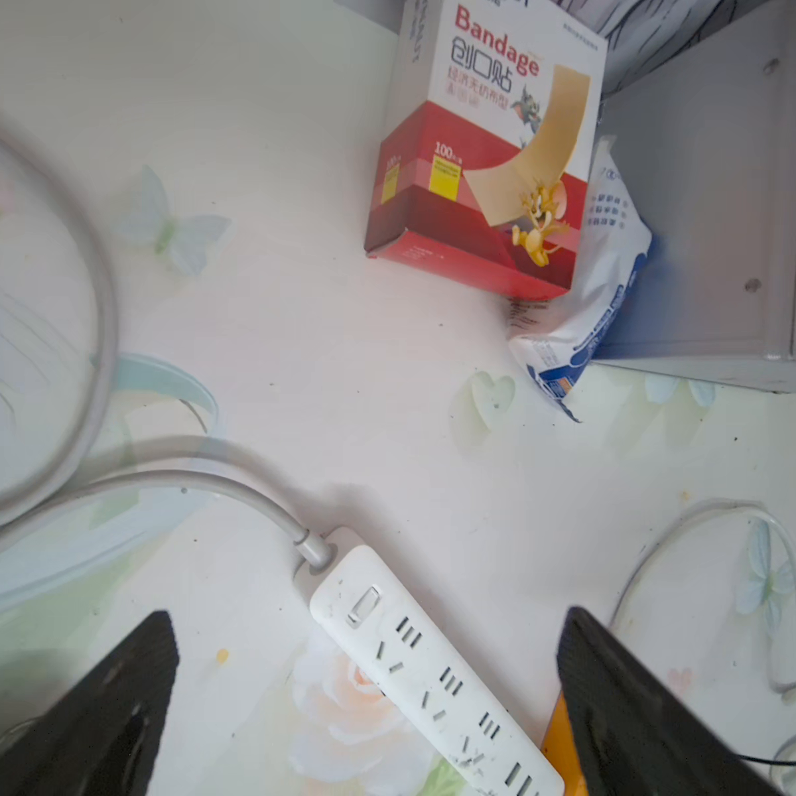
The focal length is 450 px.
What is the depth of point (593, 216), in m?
0.24
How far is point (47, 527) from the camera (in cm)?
18.6
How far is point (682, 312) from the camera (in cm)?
23.2
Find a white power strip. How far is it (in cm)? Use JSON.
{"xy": [366, 609], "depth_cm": 21.9}
